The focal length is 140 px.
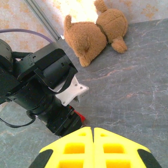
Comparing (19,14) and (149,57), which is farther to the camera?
(19,14)

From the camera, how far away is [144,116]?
305 mm

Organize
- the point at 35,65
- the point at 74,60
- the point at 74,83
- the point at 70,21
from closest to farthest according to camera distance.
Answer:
the point at 35,65, the point at 74,83, the point at 70,21, the point at 74,60

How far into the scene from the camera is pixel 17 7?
70.8 cm

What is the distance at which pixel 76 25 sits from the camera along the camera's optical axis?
46.0cm

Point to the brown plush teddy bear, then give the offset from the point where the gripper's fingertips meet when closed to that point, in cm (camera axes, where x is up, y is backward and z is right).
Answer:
(93, 33), offset (20.6, -36.9, 2.4)

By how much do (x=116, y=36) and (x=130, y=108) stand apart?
0.277m

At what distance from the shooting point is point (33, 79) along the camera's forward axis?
23.6 cm

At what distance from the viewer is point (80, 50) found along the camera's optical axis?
0.469m

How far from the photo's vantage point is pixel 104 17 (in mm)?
476

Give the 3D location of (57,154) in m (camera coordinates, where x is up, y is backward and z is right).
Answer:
(-0.032, -0.062, -0.012)

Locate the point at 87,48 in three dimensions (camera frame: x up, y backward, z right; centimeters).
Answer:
(12.6, -48.0, 1.3)

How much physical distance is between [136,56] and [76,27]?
22.2cm

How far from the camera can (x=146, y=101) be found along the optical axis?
321 mm

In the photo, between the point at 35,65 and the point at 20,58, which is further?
the point at 20,58

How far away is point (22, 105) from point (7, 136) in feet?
1.102

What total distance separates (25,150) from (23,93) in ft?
0.906

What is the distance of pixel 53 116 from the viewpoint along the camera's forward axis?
0.957 feet
